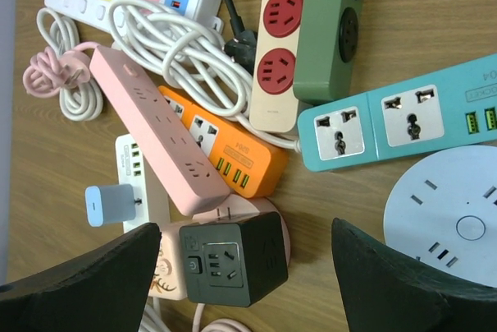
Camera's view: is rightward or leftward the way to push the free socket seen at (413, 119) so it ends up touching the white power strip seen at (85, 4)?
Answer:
leftward
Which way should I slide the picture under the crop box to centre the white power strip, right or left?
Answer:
right
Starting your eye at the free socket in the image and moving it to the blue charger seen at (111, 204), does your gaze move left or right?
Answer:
left
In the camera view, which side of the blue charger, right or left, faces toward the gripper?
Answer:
right
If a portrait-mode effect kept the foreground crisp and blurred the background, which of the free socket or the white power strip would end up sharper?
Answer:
the free socket
